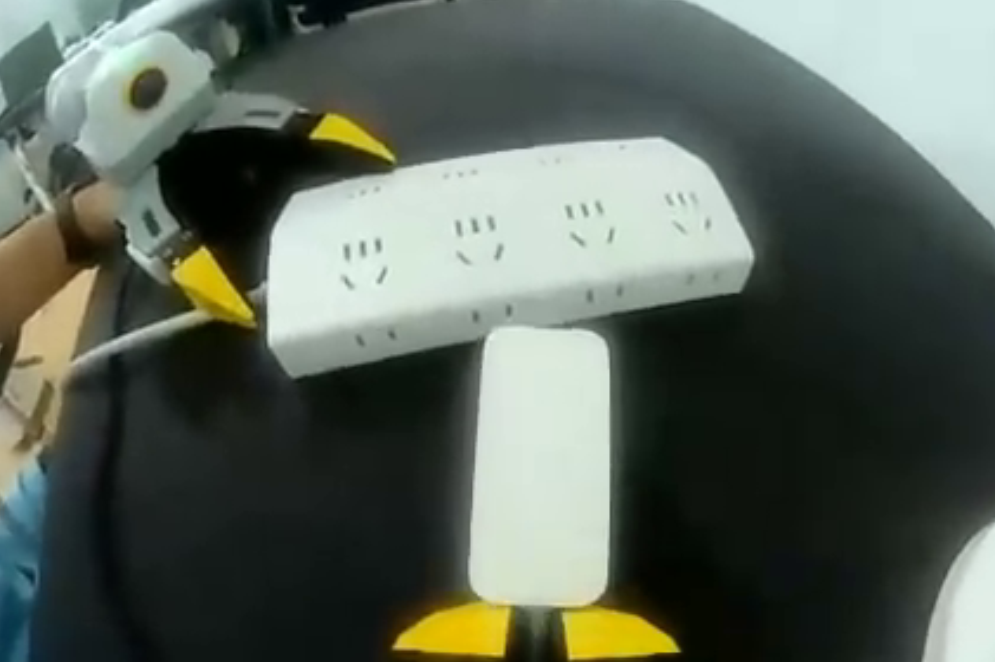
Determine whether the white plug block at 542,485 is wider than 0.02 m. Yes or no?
Yes.
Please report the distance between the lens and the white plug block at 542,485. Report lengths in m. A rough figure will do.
Approx. 0.11 m.
